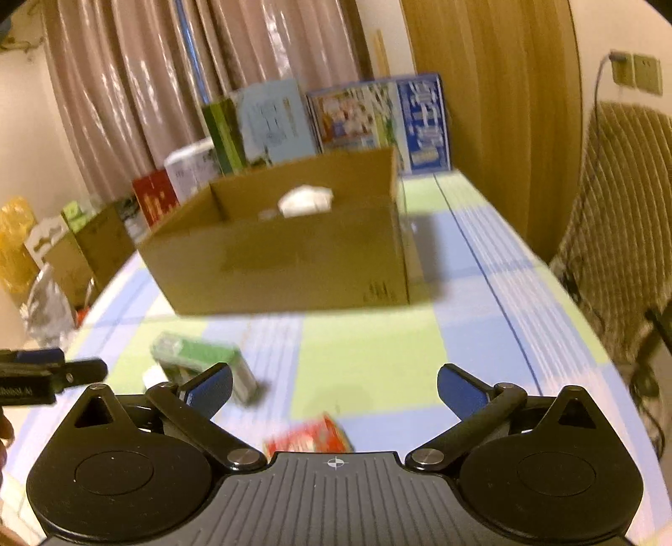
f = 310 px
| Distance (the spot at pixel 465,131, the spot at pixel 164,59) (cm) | 150 |
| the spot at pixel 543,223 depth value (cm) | 82 |
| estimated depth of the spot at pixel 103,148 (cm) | 140 |
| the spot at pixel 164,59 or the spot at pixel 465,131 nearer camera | spot at pixel 465,131 |
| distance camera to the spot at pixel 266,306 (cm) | 38 |
